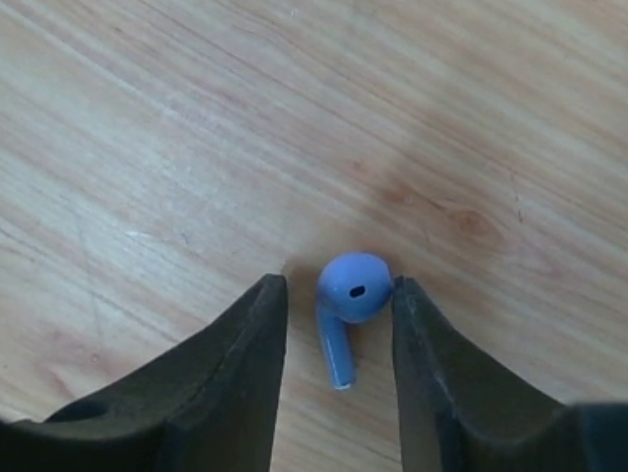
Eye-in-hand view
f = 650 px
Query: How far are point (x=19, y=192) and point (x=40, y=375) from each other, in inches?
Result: 1.8 inches
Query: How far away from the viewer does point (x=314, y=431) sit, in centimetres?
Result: 16.2 centimetres
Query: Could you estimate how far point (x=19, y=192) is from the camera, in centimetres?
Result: 16.1 centimetres
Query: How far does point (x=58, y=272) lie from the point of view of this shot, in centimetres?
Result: 16.3 centimetres
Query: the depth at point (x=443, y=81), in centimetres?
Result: 14.0 centimetres
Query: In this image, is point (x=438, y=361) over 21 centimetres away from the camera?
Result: no
